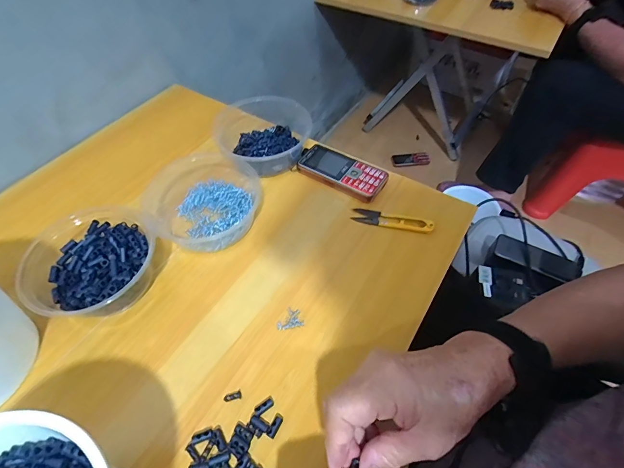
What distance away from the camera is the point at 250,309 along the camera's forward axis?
0.395 m

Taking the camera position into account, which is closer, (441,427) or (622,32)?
(441,427)

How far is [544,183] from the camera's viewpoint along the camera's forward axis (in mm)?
1044

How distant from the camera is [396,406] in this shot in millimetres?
238

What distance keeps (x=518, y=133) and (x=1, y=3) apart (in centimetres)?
109.0

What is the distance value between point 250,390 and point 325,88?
45.64 inches

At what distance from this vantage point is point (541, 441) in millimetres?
275

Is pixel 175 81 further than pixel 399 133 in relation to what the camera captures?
No

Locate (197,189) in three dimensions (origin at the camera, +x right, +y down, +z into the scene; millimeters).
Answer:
(-160, -63, 488)

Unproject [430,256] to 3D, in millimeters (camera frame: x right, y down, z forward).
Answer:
(148, 28, 435)

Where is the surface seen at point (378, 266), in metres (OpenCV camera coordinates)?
(0.082, 0.040, 0.431)

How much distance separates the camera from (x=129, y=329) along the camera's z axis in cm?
38.6

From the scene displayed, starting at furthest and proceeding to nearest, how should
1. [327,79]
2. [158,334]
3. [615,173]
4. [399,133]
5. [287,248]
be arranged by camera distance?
[399,133] → [327,79] → [615,173] → [287,248] → [158,334]

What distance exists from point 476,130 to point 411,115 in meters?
0.280

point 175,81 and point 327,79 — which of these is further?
point 327,79

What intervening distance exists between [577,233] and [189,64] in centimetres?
117.7

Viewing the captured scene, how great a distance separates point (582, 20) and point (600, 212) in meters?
0.614

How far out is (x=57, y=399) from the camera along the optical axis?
0.338 metres

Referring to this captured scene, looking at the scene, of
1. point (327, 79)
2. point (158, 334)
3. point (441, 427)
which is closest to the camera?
point (441, 427)

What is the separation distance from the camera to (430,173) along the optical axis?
1.350 m

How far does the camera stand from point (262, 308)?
395 mm

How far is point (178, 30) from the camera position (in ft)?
2.161

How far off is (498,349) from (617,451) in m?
0.093
